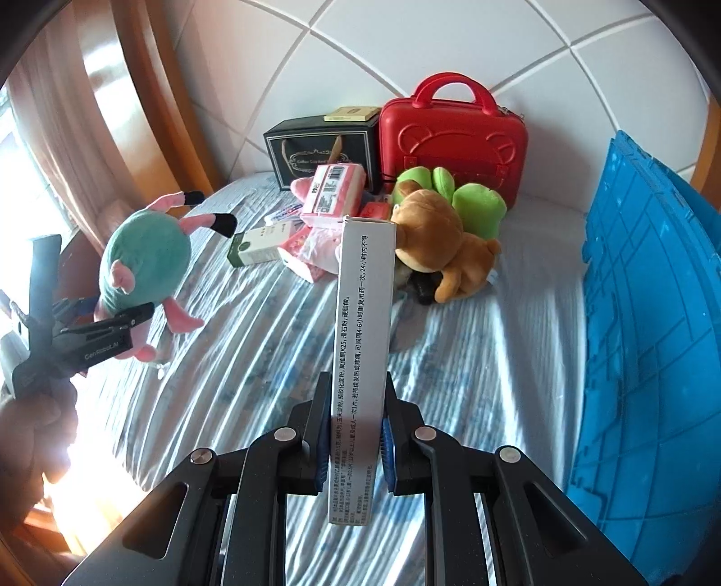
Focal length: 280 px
Could you tell me the width of the white medicine box? Report lengths in inches.
Answer:
0.7 in
Which sits further from the lens, the white medicine box or the bed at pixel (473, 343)?
Answer:
the bed
What distance separates the bed from the white medicine box at pixel (361, 325)? Report lengths in inches.
Answer:
13.2 in
